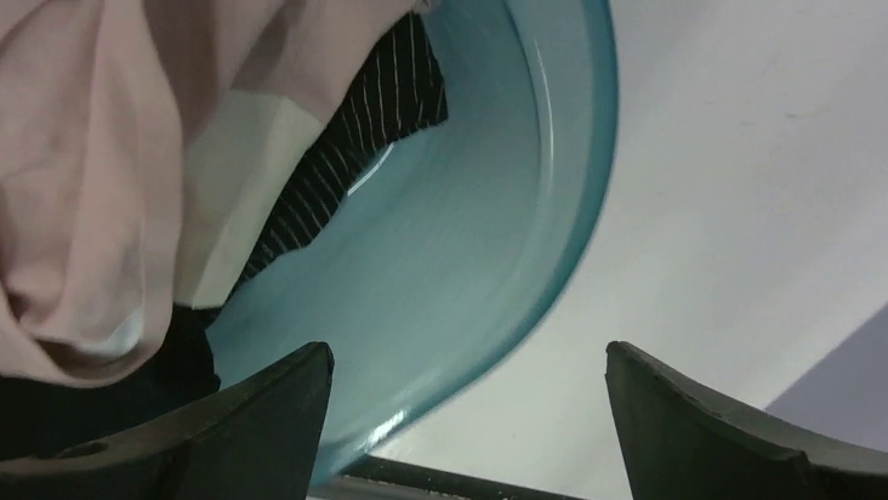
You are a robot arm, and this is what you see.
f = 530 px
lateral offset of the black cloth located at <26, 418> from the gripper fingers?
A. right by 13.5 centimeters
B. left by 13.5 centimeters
B.

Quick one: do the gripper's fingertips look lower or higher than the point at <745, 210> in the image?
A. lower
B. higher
A.

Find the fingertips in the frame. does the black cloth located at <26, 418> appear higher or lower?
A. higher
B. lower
B.

